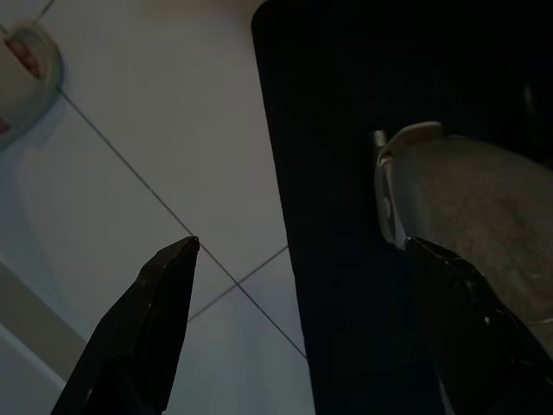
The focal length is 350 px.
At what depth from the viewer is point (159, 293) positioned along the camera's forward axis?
7.9 centimetres

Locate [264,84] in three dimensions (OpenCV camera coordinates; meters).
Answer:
(-0.019, -0.206, 0.579)

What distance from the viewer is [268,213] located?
0.649 meters

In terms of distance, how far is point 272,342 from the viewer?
27.35 inches

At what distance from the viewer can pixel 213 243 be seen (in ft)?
2.189

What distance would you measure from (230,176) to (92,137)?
253mm

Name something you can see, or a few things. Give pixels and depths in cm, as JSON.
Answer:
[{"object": "light slipper", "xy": [26, 70], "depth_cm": 61.2}]

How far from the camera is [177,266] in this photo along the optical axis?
90 millimetres

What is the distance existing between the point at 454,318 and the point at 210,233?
0.604m

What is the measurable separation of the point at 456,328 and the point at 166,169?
0.620 metres

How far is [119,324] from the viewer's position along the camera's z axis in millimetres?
72

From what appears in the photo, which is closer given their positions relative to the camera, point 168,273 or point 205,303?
point 168,273

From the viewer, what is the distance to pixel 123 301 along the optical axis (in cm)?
7.8

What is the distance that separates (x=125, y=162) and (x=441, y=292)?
2.098 ft

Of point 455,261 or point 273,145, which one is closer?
point 455,261

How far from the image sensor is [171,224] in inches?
26.33

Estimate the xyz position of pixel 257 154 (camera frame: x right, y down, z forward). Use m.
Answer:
(-0.033, -0.097, 0.626)
